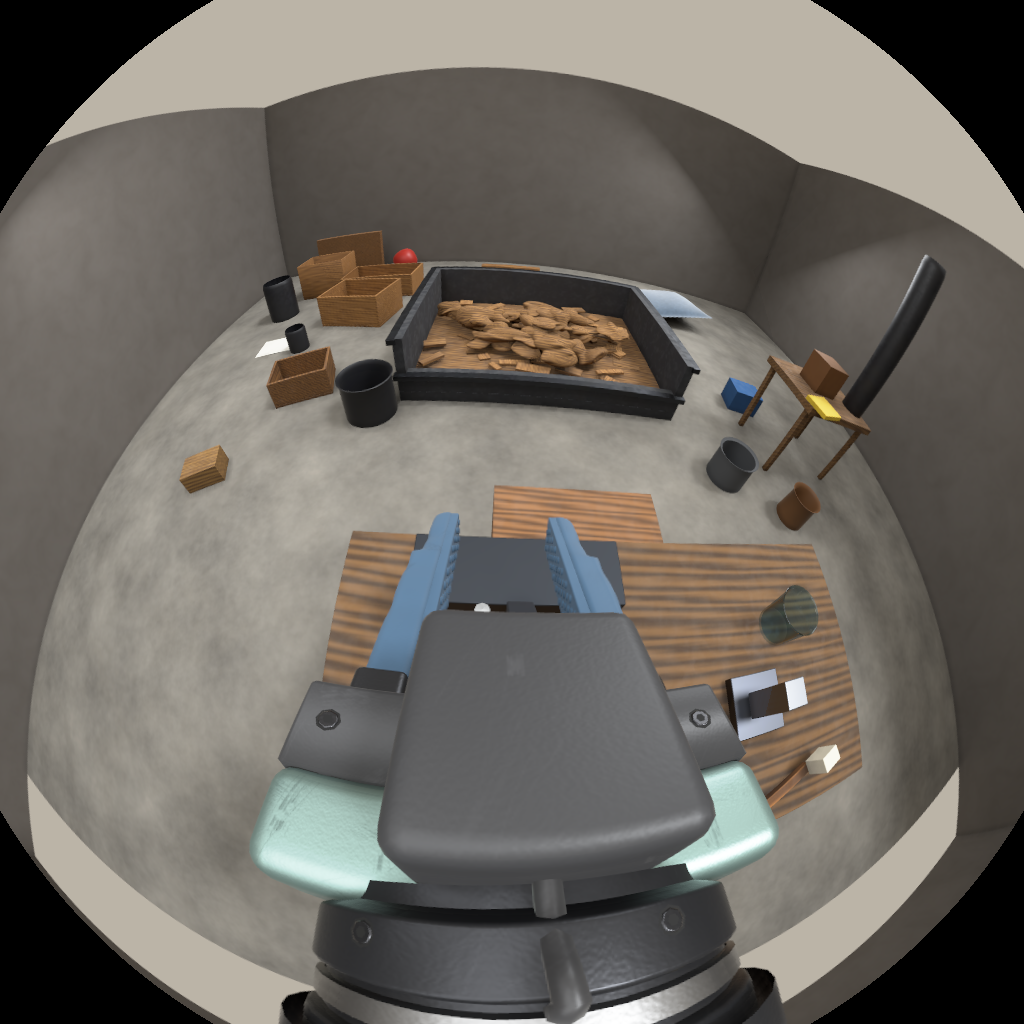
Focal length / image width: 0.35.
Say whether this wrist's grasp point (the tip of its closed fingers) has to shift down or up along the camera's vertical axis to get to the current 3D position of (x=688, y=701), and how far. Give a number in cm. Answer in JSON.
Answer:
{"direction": "down", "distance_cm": 2.8}

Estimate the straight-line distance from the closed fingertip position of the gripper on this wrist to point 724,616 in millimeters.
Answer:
623

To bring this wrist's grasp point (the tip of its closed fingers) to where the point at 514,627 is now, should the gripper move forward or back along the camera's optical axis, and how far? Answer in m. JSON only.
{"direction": "back", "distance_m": 0.122}

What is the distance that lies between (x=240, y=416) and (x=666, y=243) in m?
5.050

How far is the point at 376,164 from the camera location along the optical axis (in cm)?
256.4

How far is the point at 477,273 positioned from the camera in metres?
2.462

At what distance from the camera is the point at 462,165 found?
2714 mm

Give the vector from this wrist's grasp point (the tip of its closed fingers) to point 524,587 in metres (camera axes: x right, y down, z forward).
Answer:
(0.019, 0.079, 0.242)

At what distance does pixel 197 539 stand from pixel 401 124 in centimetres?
461.5

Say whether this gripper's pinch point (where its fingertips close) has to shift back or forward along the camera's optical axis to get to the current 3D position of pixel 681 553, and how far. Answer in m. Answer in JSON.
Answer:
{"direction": "forward", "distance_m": 0.496}

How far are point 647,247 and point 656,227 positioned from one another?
1.053ft

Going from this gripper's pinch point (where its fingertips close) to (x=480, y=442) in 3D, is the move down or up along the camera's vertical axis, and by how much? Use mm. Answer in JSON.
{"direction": "up", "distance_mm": 376}

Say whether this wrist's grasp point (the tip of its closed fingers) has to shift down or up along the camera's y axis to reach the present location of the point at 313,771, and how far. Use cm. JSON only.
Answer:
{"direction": "down", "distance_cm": 3.1}

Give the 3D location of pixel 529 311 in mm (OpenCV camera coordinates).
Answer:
(124, -1419, 2256)

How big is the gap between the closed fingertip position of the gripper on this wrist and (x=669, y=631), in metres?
0.532

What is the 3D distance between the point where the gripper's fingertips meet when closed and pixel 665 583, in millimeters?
557

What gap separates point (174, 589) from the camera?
3.897ft

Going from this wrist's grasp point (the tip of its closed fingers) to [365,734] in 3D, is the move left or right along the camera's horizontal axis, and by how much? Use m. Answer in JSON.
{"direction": "left", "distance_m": 0.020}

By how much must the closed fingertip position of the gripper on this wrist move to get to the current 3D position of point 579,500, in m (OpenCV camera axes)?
(0.225, -0.047, 0.984)

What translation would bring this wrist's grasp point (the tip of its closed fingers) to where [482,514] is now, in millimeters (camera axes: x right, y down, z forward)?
(-128, 2, 1429)
